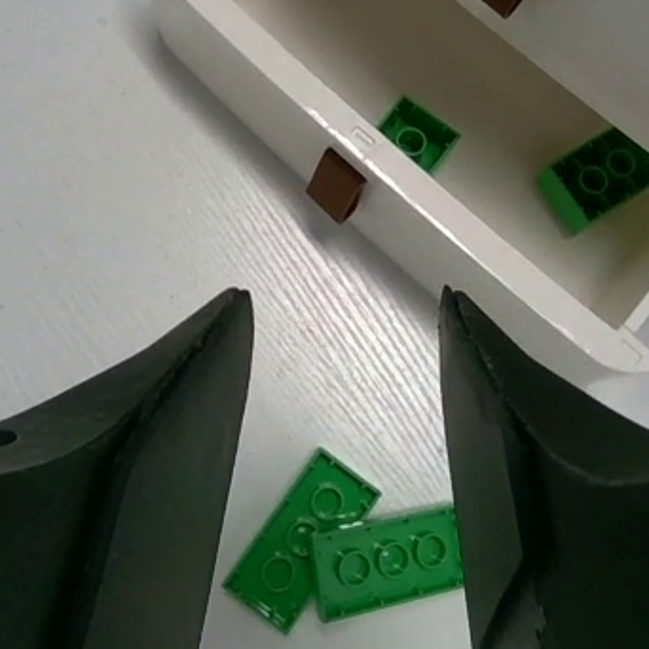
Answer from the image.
Suppose the dark green lego at (x=596, y=177) and the small bright-green studded plastic brick at (x=272, y=575) trade spots. Would the dark green lego at (x=596, y=177) then be the one farther right in the image? -> No.
Would sliding the small bright-green studded plastic brick at (x=272, y=575) leftward in the image start closing the horizontal gap to the dark green lego at (x=596, y=177)? -> No.
